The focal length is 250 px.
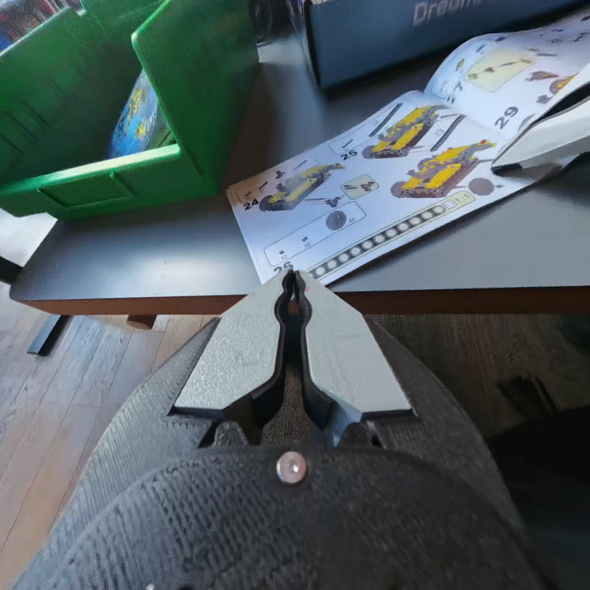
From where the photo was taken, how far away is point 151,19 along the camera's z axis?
0.443ft

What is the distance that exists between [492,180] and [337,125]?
0.136 m

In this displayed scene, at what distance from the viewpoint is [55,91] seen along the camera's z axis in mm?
264

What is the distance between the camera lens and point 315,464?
0.050m

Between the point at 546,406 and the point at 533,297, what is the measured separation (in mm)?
651

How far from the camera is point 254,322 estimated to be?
9.3cm

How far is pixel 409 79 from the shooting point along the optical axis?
0.228m

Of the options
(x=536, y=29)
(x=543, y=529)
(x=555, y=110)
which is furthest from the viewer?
(x=536, y=29)

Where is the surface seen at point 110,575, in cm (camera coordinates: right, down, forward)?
(-2.8, 4.3, 3.8)

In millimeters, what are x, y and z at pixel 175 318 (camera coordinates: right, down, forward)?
(-496, 99, 1029)

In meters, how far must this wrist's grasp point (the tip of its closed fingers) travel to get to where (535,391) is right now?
0.729

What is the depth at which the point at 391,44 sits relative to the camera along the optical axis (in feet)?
0.704

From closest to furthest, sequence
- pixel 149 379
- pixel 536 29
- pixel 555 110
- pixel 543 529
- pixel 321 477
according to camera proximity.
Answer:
1. pixel 321 477
2. pixel 149 379
3. pixel 555 110
4. pixel 543 529
5. pixel 536 29

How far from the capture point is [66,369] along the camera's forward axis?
105.4 cm

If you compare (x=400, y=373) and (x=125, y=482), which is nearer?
(x=125, y=482)

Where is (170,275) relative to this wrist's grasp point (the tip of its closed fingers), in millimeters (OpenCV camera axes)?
(-94, 1, 34)

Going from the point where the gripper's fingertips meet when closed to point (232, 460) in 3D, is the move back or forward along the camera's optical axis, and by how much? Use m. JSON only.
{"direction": "back", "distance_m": 0.102}

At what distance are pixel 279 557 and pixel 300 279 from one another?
0.095m

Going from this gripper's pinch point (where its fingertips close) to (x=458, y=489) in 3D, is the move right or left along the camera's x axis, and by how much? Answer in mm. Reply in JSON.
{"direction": "right", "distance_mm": 32}

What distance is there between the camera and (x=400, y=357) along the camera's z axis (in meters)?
0.079

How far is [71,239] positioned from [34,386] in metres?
1.284

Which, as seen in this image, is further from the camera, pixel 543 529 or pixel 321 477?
pixel 543 529

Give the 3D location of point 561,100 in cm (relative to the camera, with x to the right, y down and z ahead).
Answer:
(13.4, -9.8, 12.4)

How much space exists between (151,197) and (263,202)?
0.330 feet

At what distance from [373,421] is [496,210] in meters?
0.151

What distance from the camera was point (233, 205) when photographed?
0.674 ft

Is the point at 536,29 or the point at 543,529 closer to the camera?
the point at 543,529
